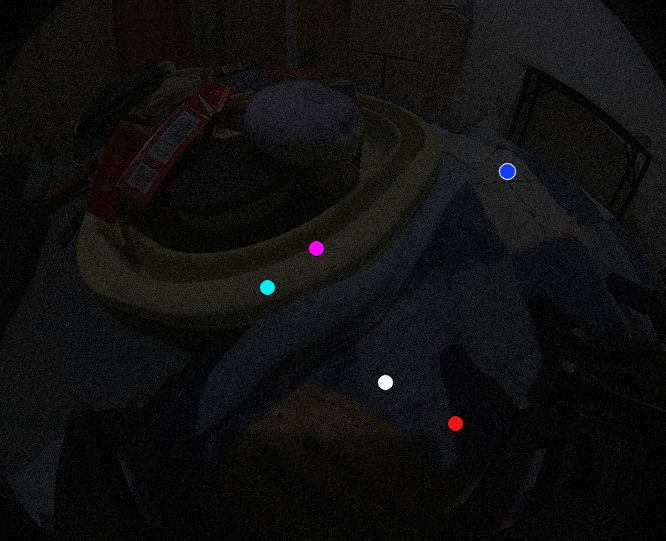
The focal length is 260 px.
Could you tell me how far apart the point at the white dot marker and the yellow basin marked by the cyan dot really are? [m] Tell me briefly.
~0.058 meters

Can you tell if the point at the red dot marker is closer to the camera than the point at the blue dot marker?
yes

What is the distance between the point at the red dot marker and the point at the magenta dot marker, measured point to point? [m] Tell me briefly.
Around 0.085 meters, point to point.

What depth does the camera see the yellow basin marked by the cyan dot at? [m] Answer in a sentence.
The depth is 0.079 meters.

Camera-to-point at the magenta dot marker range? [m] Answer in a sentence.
The depth is 0.086 meters.

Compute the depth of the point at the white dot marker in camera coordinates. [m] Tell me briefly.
Somewhere near 0.093 meters.

